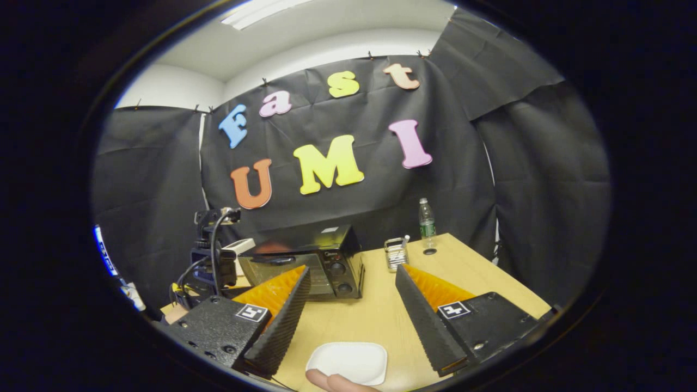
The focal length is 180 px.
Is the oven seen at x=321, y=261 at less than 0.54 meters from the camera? yes
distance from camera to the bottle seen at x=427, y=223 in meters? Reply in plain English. Approximately 0.618 meters.
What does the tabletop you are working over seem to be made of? Light-coloured wood or wood laminate
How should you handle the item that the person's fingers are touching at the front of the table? Wait until the person's hand is clear, then grip it gently by the rim and keep it level.
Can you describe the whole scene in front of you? A light wooden table stands in front of black curtains decorated with large colourful letters. On it are a dark oven-like appliance, a clear bottle, a small metal rack-like item and a white dish with a person's fingers at its edge. Two gripper jaws with orange and black parts reach in from the sides.
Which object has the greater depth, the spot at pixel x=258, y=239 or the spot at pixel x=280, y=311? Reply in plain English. It would be the spot at pixel x=258, y=239.
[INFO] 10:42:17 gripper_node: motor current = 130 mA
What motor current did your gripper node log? The logged motor current was 130 mA.
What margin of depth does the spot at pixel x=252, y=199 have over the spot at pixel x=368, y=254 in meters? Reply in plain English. Roughly 0.245 meters.
